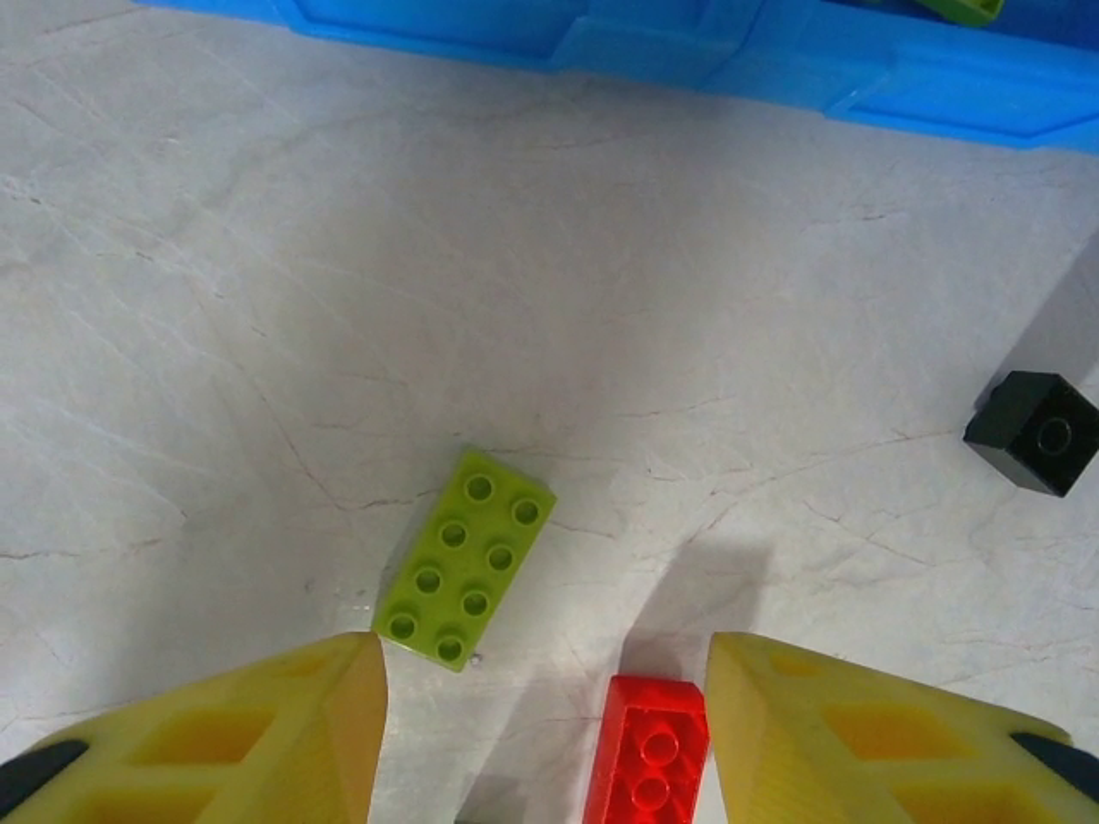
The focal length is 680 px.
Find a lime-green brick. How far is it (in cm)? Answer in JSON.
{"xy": [462, 558], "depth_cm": 20.5}
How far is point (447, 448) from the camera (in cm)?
22.0
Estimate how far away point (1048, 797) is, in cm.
5.4
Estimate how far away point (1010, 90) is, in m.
0.18
